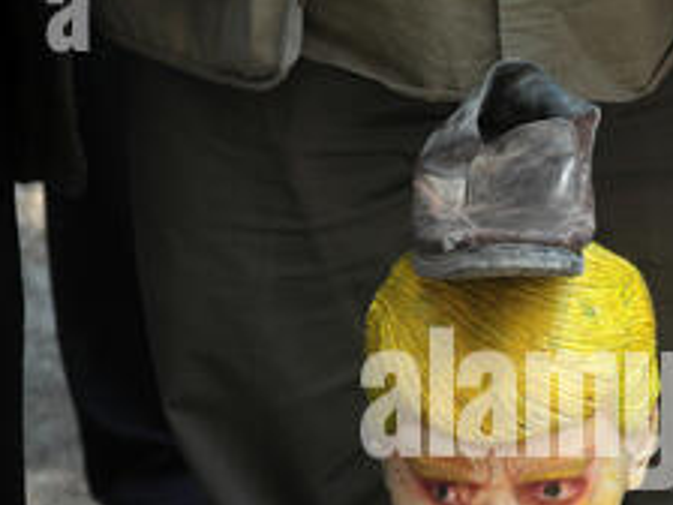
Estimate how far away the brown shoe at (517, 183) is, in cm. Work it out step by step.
Opposite edges: (505, 61), (505, 278)
Real span parallel to the image plane ≈ 17.6 cm
Apparent span = 278 − 61 = 217 px
Focal length ≈ 2220 px
Distance from the camera = focal length × real span ÷ apparent span = 2220 × 17.6 ÷ 217 = 180.1 cm
